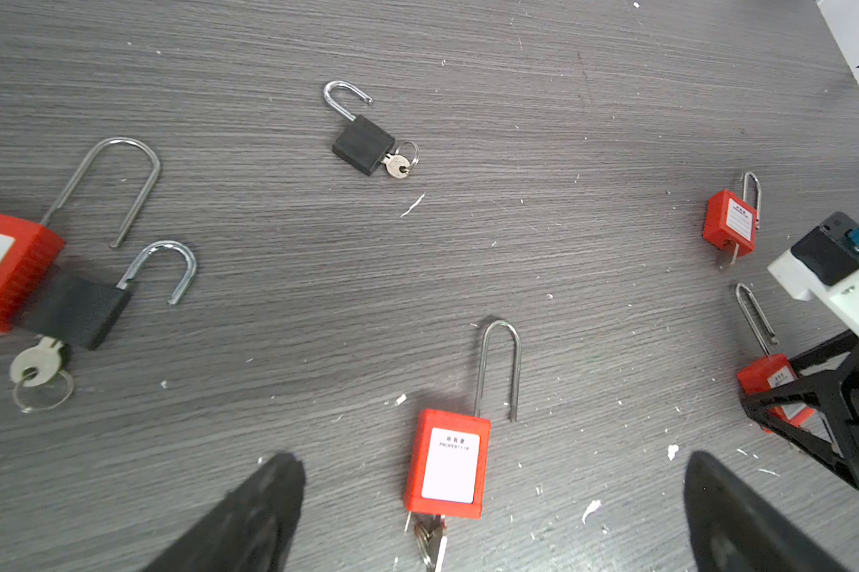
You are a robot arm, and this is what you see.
Q: In the camera's view, which way, left or right, should the key near (37, 363) be pushed to move it toward the gripper?
A: right
Q: If the image were mirrored left-to-right, which side would the key near (37, 363) be on relative to the red padlock near (450, 448), right or left?
A: right
